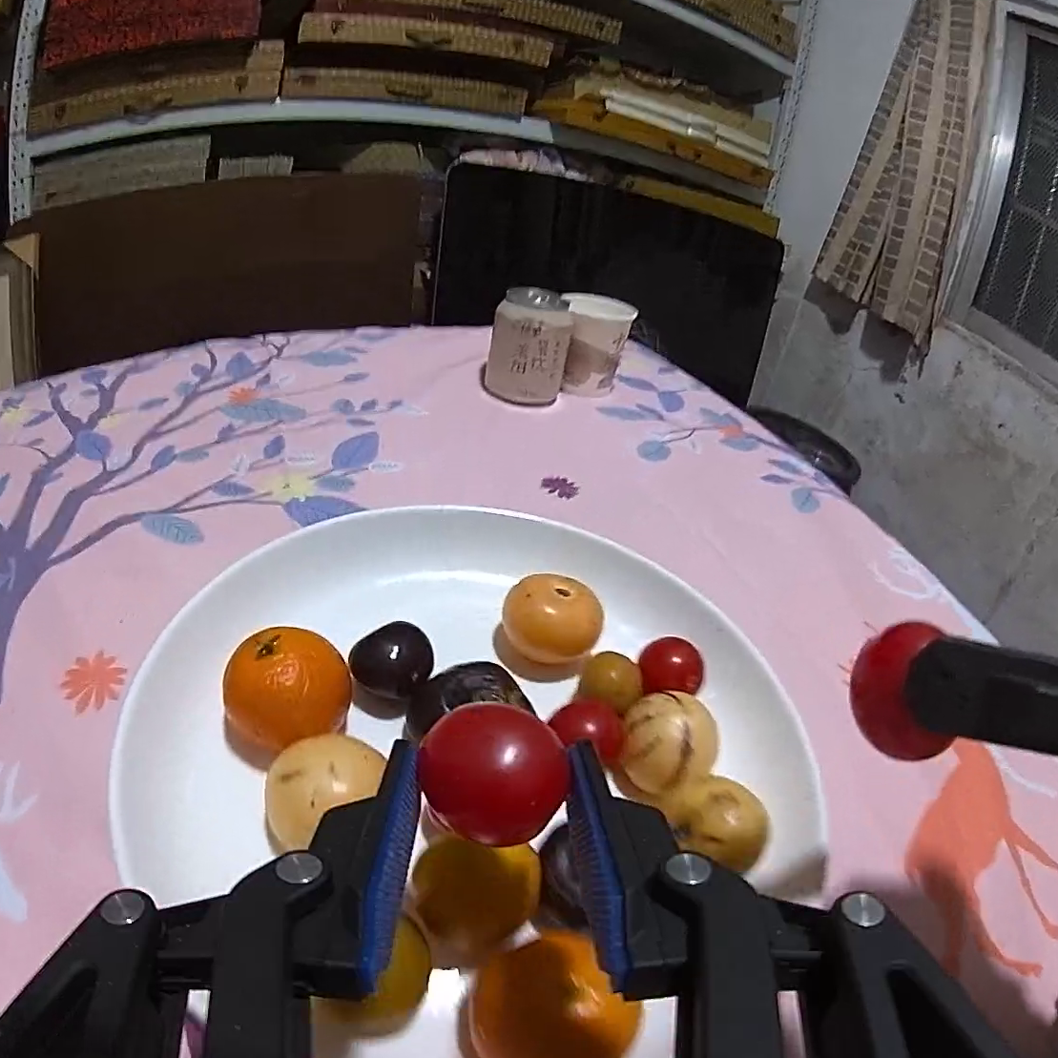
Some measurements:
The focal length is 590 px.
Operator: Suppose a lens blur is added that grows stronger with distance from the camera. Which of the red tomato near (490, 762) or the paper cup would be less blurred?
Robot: the red tomato
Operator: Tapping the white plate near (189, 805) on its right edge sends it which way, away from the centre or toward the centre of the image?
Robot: away from the centre
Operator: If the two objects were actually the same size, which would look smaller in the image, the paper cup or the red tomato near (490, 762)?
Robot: the paper cup
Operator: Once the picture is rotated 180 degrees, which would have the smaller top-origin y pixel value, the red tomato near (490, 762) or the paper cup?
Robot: the red tomato
